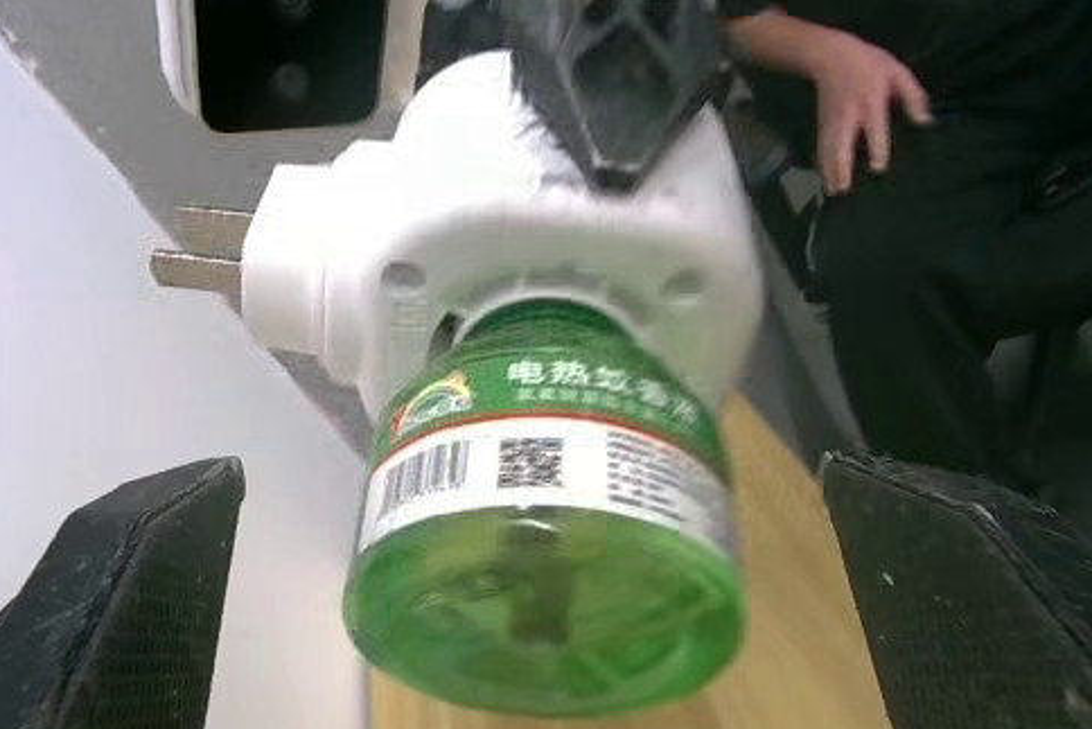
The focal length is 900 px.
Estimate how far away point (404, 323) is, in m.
0.113
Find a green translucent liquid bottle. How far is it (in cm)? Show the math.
Location: (544, 569)
Edges: (364, 510), (729, 510)
Span in the image = 729 - 364 = 365 px
Real span: about 3.7 cm
Depth = focal length * real span / span in the image = 900 * 3.7 / 365 = 9.1 cm
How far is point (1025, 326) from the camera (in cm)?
87.4
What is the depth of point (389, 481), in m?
0.091
